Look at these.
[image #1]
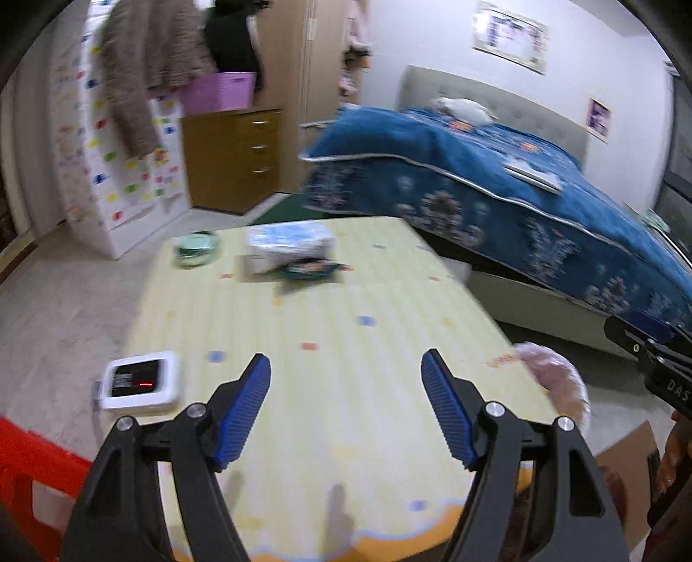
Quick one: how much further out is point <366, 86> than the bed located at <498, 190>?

152.4 cm.

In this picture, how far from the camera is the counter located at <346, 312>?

30.0 cm.

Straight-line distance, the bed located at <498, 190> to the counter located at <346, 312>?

43.8 cm.

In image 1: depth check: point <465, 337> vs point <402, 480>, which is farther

Point <465, 337>.

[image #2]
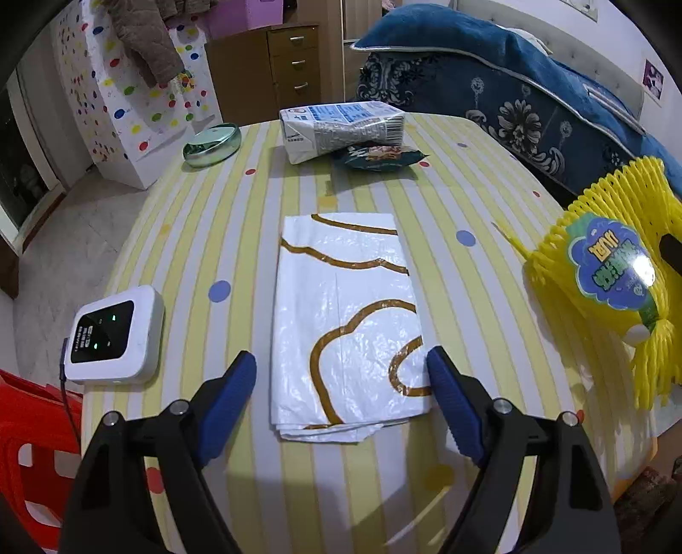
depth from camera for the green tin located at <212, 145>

22.1 cm.

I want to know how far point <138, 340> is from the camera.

10.6 cm.

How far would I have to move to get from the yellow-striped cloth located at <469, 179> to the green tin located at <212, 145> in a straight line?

25.6 cm.

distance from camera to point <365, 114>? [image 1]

48.8 cm.

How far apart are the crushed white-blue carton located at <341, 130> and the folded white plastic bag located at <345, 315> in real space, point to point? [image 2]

14.9 cm.

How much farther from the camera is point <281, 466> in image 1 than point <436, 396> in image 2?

6.7 cm.

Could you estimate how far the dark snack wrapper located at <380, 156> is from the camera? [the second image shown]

17.9 cm.

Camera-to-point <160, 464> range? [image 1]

14.4 cm.

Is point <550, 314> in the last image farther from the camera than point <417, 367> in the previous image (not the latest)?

No.

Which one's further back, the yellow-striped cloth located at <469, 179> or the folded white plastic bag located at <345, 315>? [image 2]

The yellow-striped cloth.

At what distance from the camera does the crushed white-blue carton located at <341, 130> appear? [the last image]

18.2 cm.

